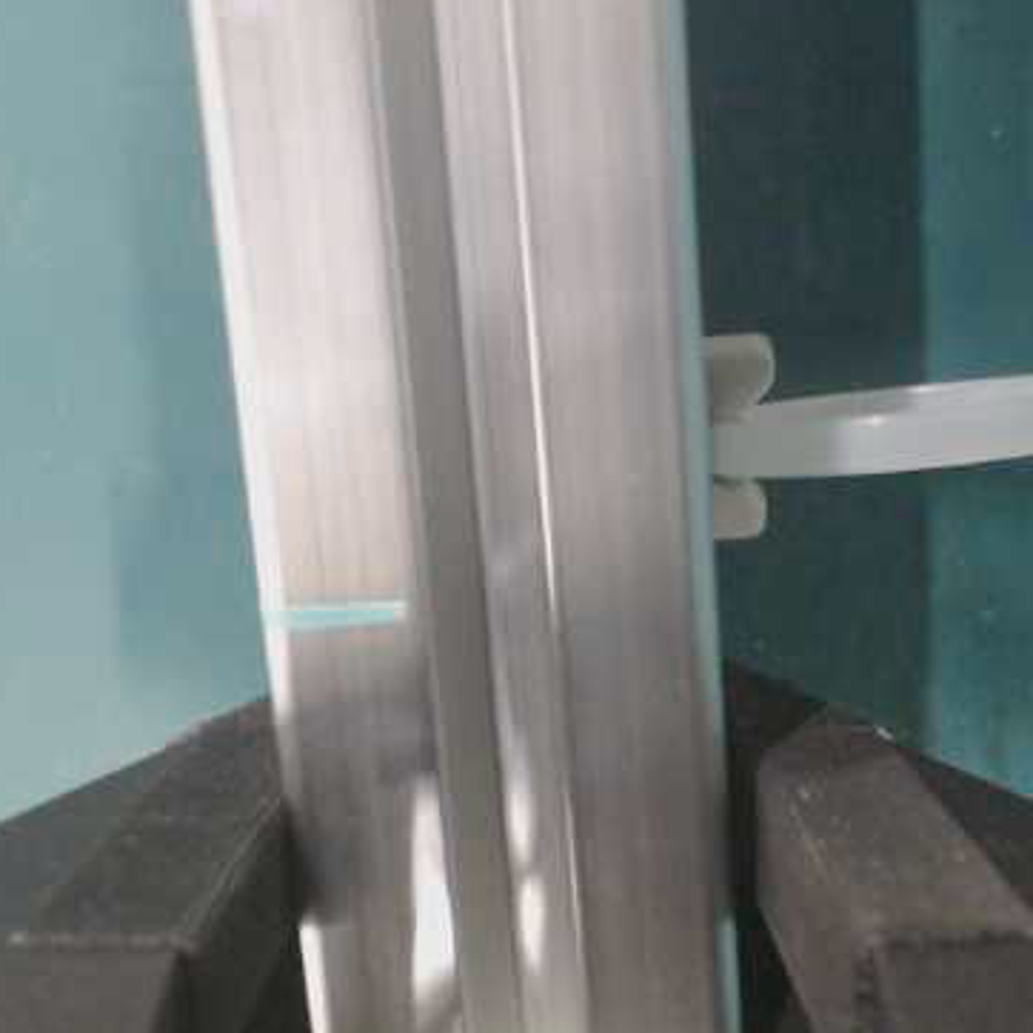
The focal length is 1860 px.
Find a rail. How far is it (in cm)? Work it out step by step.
Position in the image: (477, 440)
Endpoints: (261, 603), (711, 573)
Size in the image = sqrt((711 - 261)^2 + (603 - 573)^2) = 451 px
Actual size ≈ 2.7 cm
Distance from the camera = focal length * actual size / size in the image = 1860 * 2.7 / 451 = 11.1 cm
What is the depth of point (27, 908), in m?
0.09
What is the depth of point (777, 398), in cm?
15.0
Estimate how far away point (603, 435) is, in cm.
11.0
